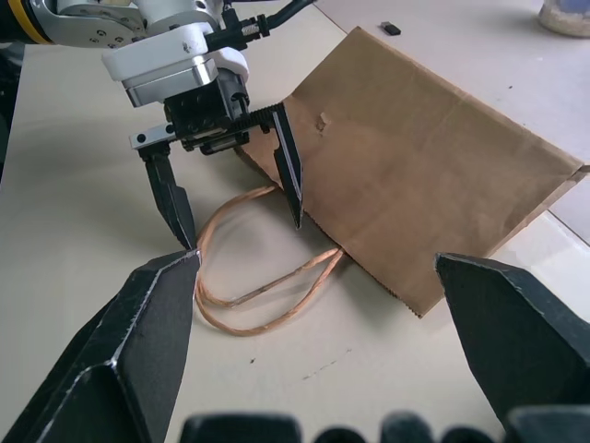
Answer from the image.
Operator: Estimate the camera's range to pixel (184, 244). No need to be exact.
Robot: Estimated at 23 centimetres.
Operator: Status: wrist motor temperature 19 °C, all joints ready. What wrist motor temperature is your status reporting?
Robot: 19 °C
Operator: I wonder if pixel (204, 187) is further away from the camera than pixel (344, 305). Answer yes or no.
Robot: yes
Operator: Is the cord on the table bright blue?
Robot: No, the cord is tan or light brown.
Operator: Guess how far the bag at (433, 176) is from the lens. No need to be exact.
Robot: Roughly 24 centimetres from the viewpoint.
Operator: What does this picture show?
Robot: A robot arm with a black two-fingered gripper is reaching down beside a brown paper item and a loop of tan cord on a pale surface.
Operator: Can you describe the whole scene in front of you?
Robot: Your own dark gripper jaws frame the bottom of the view, above a pale tabletop. Another robot arm, with a white and silver wrist and black fingers, reaches in from the upper left. Near its fingers, a looped tan cord lies next to a brown paper bag, and a small dark object sits farther back.
